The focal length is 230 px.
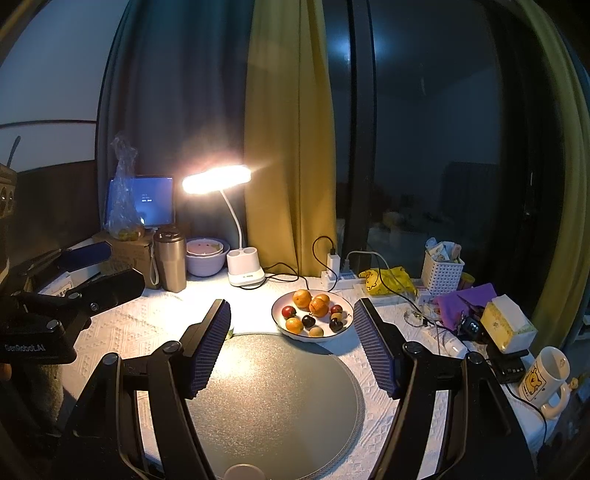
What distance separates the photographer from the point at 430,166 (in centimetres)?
62.3

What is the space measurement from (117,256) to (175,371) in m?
0.64

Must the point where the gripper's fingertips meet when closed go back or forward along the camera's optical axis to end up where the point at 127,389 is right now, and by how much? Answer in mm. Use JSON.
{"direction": "back", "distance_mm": 76}

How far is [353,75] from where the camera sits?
53.5cm

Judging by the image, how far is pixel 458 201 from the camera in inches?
26.07

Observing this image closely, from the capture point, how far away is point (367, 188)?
637mm

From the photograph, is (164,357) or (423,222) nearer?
(164,357)

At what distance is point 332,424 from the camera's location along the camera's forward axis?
0.780 ft

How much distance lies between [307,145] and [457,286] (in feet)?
1.83

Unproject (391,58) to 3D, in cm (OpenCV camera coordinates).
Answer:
(31.9, -58.8, 50.1)

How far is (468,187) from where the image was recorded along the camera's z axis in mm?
644

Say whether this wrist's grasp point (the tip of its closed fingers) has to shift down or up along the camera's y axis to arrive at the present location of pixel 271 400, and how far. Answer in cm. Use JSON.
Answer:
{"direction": "down", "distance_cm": 20.2}

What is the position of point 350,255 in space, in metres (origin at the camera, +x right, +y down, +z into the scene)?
(0.169, 0.042, 0.645)

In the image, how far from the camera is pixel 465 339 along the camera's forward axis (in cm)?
35.4

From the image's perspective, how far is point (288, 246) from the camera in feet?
2.17

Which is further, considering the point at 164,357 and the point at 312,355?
the point at 312,355

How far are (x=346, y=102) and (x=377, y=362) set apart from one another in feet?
2.22

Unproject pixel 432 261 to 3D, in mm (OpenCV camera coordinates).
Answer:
(366, 53, 514)

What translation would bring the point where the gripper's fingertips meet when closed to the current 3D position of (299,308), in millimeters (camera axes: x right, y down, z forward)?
(15, 119, 386)

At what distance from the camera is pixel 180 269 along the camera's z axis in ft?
1.75

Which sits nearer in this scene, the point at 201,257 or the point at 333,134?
the point at 333,134

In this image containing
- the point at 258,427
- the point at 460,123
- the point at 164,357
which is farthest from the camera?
the point at 460,123

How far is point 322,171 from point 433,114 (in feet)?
1.52

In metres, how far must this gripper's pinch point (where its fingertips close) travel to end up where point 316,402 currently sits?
0.26

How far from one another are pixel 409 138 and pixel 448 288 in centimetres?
46.4

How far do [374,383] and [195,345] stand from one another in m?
0.35

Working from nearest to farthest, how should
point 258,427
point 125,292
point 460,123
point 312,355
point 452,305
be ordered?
1. point 125,292
2. point 258,427
3. point 312,355
4. point 452,305
5. point 460,123
